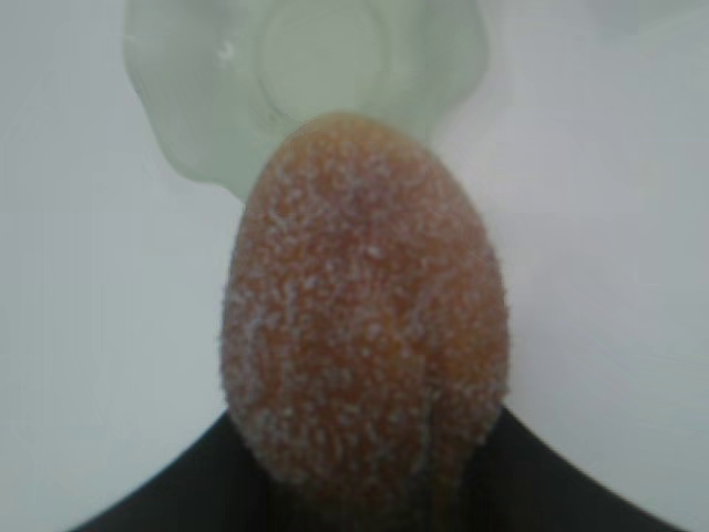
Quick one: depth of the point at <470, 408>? Roughly 0.075 metres from the viewpoint.
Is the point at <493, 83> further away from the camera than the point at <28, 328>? No
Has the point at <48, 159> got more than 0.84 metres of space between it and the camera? No
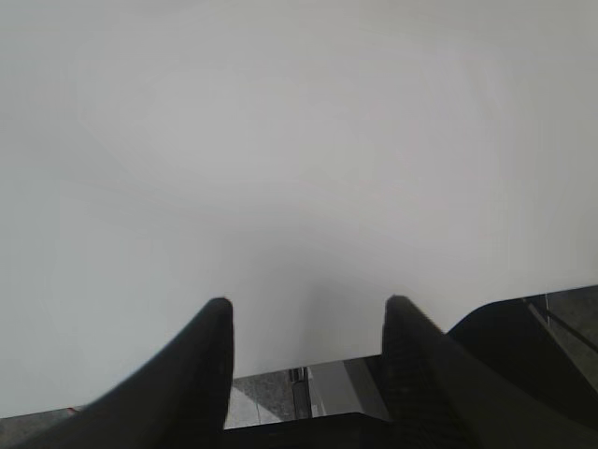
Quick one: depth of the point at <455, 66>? Roughly 0.327 metres from the viewpoint.
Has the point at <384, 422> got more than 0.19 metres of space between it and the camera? Yes
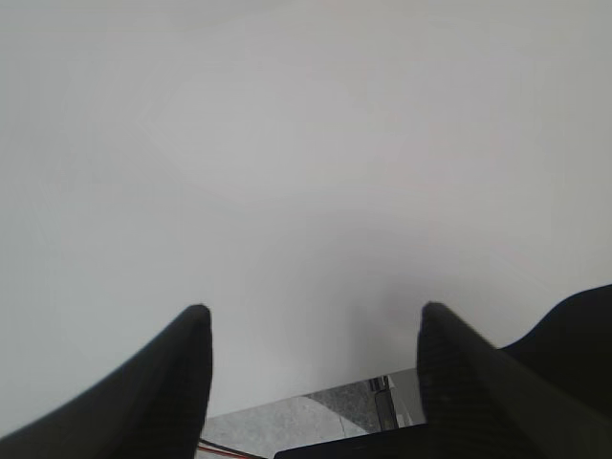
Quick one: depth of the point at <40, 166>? Roughly 0.351 metres from the viewpoint.
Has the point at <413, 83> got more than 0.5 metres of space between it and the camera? No
